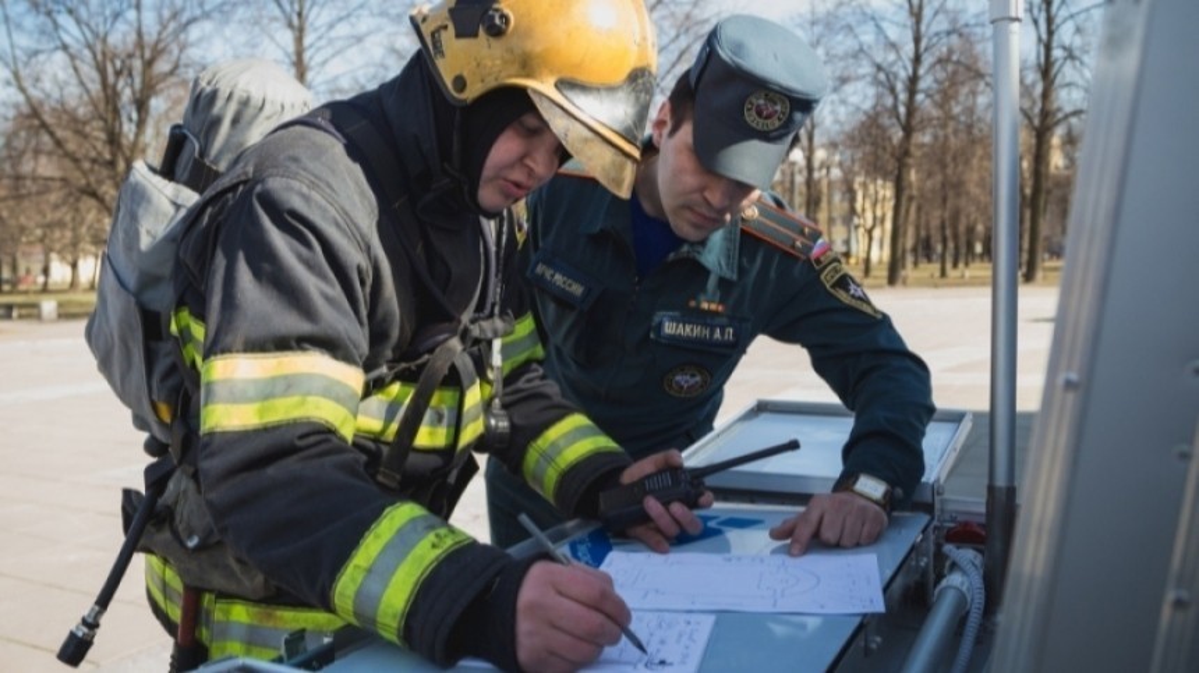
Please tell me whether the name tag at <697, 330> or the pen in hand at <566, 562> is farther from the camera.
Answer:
The name tag.
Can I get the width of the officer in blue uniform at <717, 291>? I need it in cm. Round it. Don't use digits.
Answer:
Forty-eight centimetres.
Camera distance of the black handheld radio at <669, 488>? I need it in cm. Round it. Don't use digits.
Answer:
Two hundred eighteen centimetres.
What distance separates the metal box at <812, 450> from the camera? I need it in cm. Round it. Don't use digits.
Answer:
Two hundred fifty-seven centimetres.
